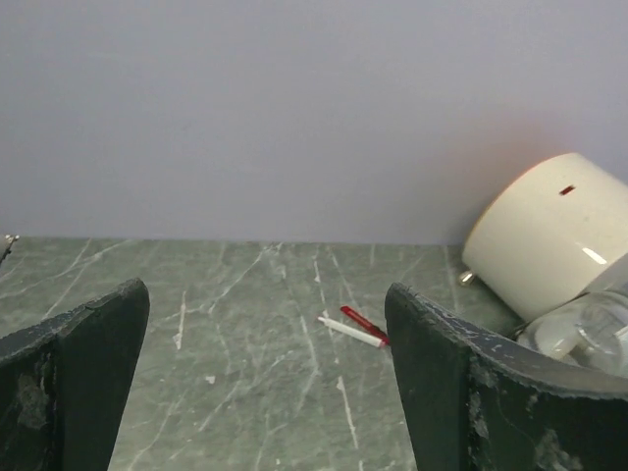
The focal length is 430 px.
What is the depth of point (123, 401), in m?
0.125
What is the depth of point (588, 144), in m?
0.717
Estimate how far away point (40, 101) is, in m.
0.578
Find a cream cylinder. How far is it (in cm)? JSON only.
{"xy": [568, 235], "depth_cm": 55.8}
